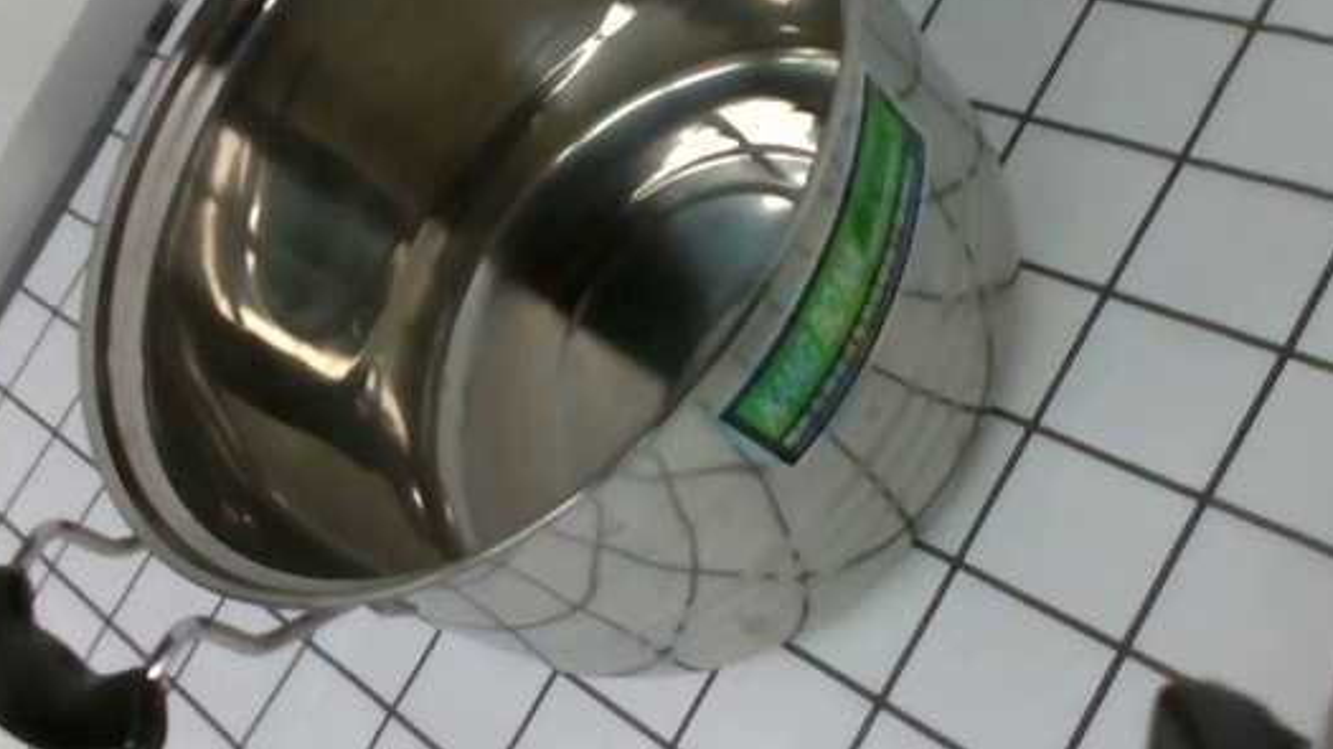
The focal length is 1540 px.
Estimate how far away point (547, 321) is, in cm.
48.8
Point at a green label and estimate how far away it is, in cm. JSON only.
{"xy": [831, 283], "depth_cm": 31.6}
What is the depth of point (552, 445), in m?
0.475
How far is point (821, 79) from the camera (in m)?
0.448
